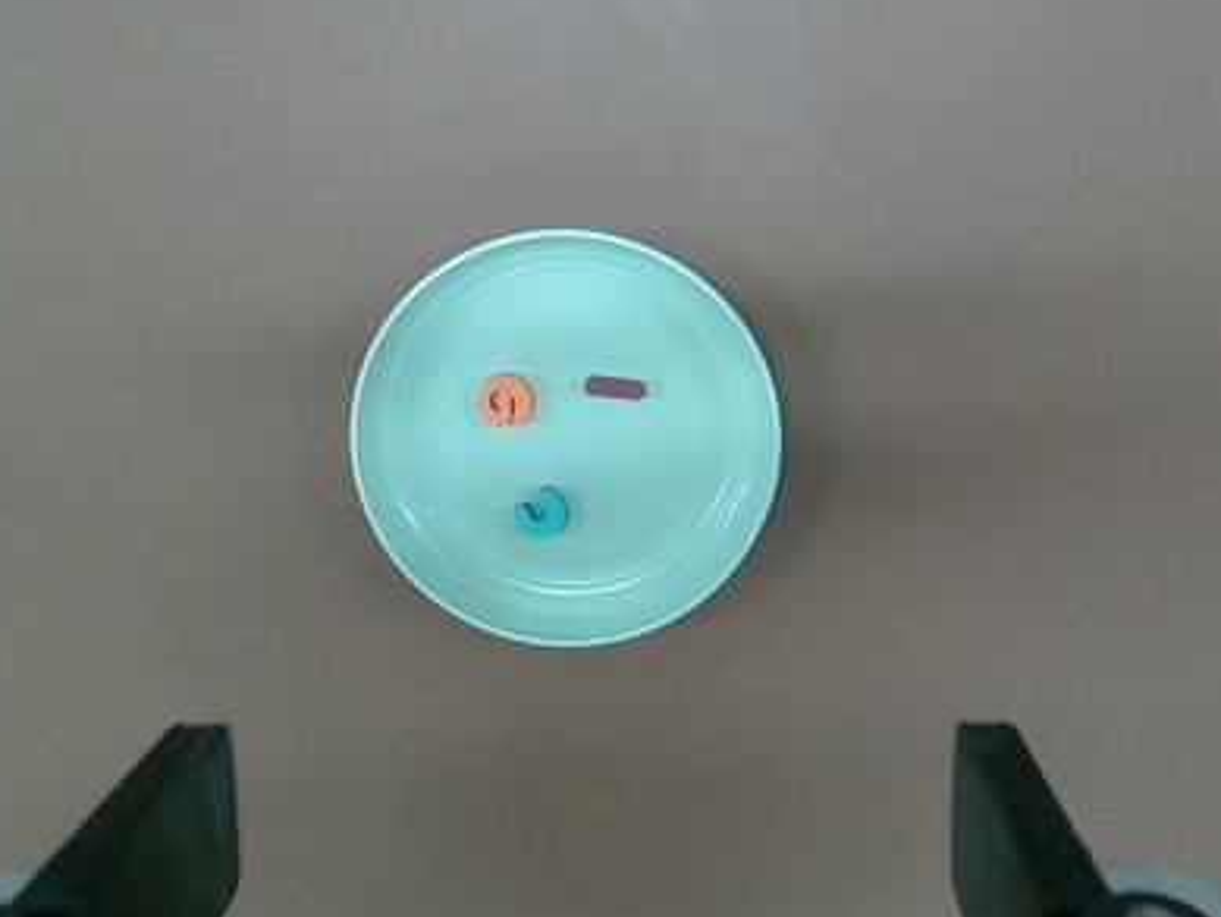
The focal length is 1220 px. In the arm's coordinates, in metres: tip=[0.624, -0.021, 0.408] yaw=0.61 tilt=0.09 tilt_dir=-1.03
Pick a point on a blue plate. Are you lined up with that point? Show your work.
Blue plate: at (579, 526)
Where the gripper would land: (657, 275)
Offset right in the image ≈ -0.042 m
Offset up in the image ≈ -0.122 m
Image right, in the arm's axes = (cos(yaw), sin(yaw)) = (cos(0.61), sin(0.61)) = (0.820, 0.573)
Image up, in the arm's axes = (-sin(yaw), cos(yaw)) = (-0.573, 0.820)
Move = offset right × image right + offset up × image up = -0.042 × (0.820, 0.573) + (-0.122) × (-0.573, 0.820) = (0.035, -0.124) m
New position = tip + move = (0.624, -0.021) + (0.035, -0.124) = (0.659, -0.145) m
Distance to move = √(0.035² + (-0.124)²) = 0.129 m
Lined up (within 0.02 m)? 0.129 ≥ 0.02, so no
